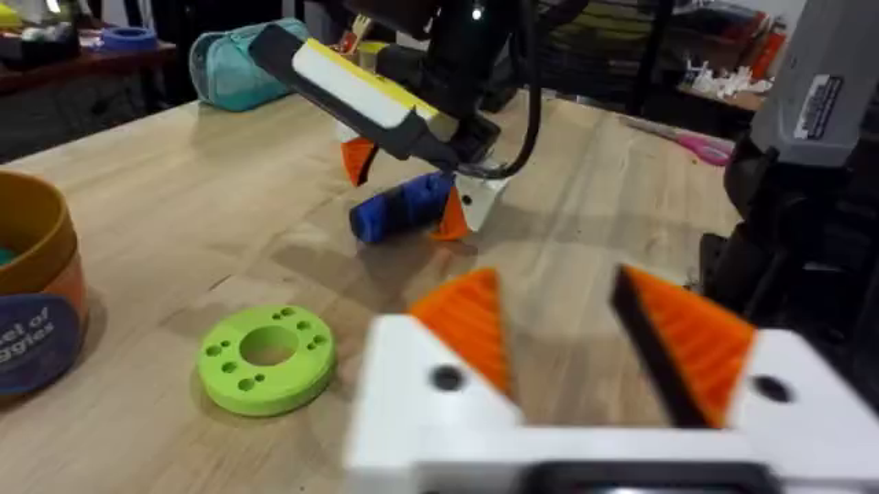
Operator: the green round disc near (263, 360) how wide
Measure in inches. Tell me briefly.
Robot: Just about 3.5 inches.
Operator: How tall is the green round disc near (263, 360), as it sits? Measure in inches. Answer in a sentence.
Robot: It's 0.8 inches tall.
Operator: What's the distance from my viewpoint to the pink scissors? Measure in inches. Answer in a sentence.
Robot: Its depth is about 31.8 inches.
